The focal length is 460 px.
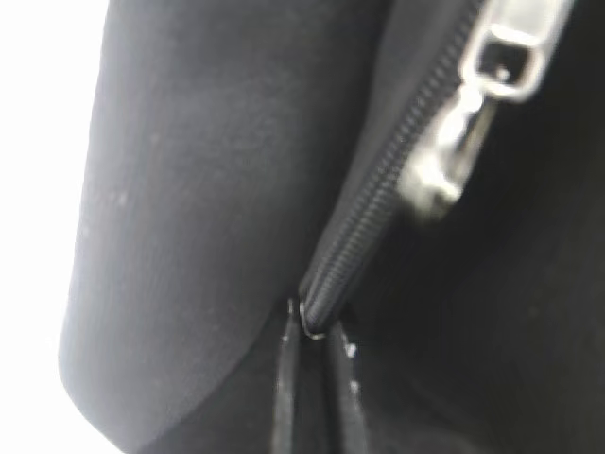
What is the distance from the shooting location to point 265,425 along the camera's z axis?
0.067m

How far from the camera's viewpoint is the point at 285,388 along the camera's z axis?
7.9cm

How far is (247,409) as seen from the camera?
72 mm

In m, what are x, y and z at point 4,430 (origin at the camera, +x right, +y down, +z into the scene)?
(-0.093, 0.068, 0.146)

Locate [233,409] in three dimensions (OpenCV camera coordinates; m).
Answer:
(-0.011, 0.030, 0.072)

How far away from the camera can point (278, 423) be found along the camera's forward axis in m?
0.068

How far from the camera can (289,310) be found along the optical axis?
110mm

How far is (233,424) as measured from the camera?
68mm

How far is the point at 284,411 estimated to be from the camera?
7.2 cm

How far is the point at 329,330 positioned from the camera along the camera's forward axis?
10.1 centimetres

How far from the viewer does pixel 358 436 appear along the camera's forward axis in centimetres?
6.5
